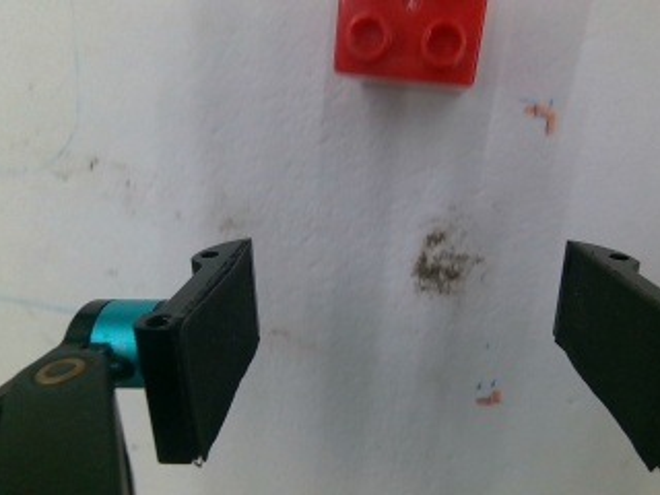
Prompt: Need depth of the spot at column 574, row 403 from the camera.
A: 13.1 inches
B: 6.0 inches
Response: B

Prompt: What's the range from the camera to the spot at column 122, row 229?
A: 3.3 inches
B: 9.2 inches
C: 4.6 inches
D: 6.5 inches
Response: D

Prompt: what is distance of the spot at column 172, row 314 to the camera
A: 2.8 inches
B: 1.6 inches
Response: A

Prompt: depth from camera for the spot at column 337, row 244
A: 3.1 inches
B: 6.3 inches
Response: B

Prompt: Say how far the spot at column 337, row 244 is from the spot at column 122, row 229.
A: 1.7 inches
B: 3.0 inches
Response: B

